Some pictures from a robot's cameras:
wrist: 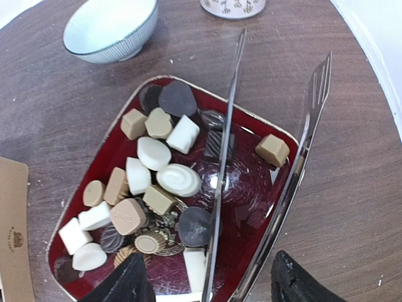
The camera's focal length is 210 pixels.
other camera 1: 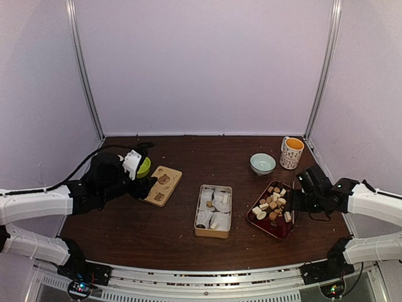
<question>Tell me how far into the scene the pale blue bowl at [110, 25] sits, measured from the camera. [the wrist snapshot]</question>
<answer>Approx. 21.6 cm.</answer>
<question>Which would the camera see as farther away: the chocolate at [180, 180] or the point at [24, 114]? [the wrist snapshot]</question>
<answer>The point at [24, 114].</answer>
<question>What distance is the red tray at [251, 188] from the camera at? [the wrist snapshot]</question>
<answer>Approx. 17.7 cm.</answer>
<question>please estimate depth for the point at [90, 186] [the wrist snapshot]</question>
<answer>Approx. 17.6 cm.</answer>
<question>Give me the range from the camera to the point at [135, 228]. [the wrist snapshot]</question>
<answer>Approx. 15.3 cm.</answer>
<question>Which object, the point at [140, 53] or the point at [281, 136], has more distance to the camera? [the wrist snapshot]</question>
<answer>The point at [140, 53].</answer>
